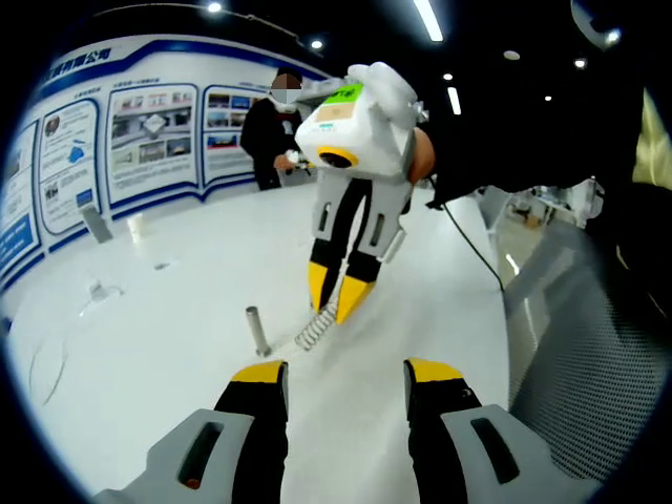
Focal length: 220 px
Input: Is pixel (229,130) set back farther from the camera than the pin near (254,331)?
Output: Yes.
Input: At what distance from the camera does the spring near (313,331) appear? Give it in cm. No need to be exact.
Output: Estimated at 17 cm.
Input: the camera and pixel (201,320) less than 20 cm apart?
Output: No.
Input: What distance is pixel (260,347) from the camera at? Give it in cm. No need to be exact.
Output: Roughly 19 cm from the viewpoint.
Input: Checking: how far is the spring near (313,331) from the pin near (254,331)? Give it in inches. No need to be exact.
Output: Somewhere around 2 in.
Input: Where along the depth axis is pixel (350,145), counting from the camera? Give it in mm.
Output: About 115 mm from the camera.
